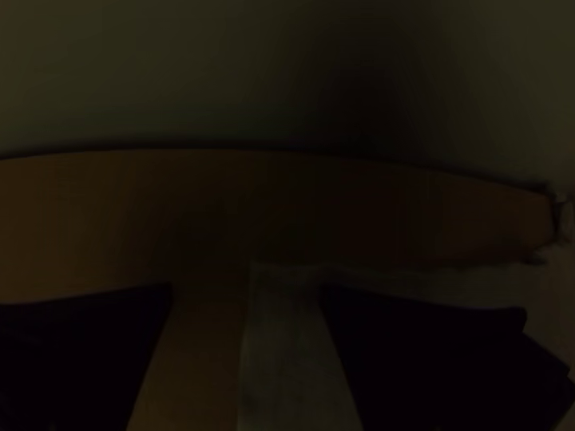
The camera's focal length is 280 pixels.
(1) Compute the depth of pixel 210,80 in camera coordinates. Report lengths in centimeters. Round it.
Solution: 13 centimeters
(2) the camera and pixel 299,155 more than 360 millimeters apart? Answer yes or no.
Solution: no
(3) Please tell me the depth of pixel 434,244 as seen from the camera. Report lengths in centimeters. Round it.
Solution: 16 centimeters
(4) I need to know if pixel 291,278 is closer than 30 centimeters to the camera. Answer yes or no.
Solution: yes
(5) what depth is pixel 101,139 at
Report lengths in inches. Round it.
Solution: 6 inches
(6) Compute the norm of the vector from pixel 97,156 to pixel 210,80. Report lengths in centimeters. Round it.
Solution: 8 centimeters
